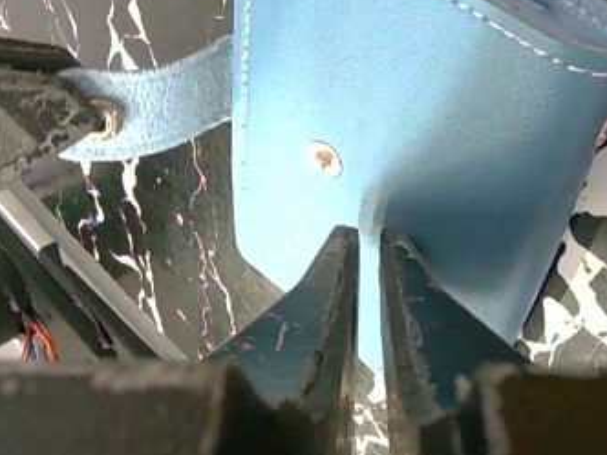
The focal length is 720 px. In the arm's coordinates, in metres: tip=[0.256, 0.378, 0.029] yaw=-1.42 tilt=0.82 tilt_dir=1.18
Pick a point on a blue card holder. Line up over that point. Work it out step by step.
Blue card holder: at (428, 83)
Going straight down, the gripper lands at: (374, 245)
Error right in the image ≈ 0.015 m
Error up in the image ≈ 0.041 m
Image right, in the arm's axes = (cos(yaw), sin(yaw)) = (cos(-1.42), sin(-1.42)) = (0.150, -0.989)
Image up, in the arm's axes = (-sin(yaw), cos(yaw)) = (0.989, 0.150)
Move = error right · image right + error up · image up = 0.015 · (0.150, -0.989) + 0.041 · (0.989, 0.150) = (0.043, -0.009) m
Target = tip + move = (0.256, 0.378) + (0.043, -0.009) = (0.299, 0.369) m
Length of the move = √(0.043² + (-0.009)²) = 0.044 m
Lined up before moving (within 0.02 m)? 0.044 ≥ 0.02, so no
